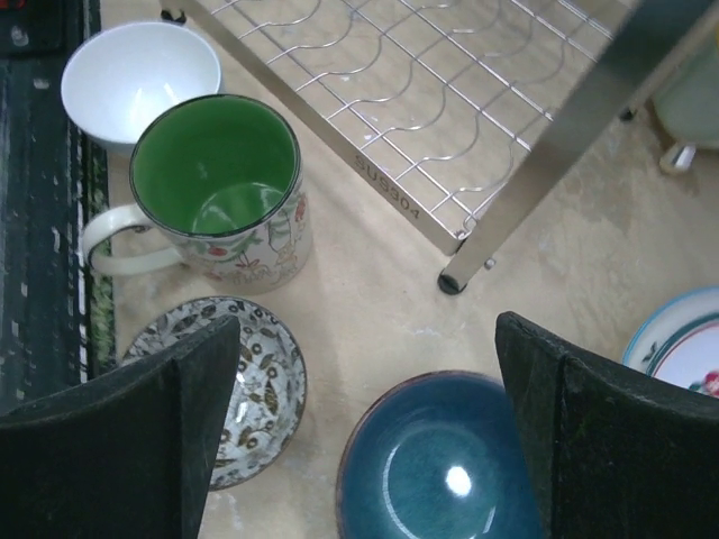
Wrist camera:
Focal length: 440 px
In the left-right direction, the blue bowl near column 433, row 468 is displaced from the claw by 4.7 cm to the right.
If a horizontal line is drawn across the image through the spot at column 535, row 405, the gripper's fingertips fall above it.
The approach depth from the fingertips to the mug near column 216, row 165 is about 19.2 cm.
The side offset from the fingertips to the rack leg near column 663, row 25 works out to 9.0 cm to the right.
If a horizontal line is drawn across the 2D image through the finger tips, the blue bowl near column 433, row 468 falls below it.
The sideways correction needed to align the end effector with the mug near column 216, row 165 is 11.3 cm to the left.
